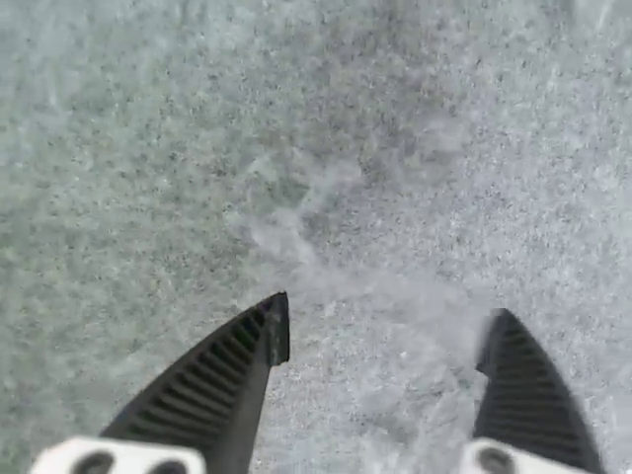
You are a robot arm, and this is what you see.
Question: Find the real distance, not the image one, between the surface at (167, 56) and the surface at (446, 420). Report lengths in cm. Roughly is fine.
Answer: ~23 centimetres

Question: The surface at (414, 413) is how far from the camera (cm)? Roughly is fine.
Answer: ~24 centimetres

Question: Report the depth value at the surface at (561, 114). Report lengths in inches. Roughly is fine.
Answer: ~9 inches

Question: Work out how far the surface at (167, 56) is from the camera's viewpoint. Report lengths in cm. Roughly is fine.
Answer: ~18 centimetres

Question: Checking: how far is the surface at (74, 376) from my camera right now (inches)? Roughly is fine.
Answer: ~7 inches

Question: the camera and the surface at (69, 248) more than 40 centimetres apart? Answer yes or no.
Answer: no

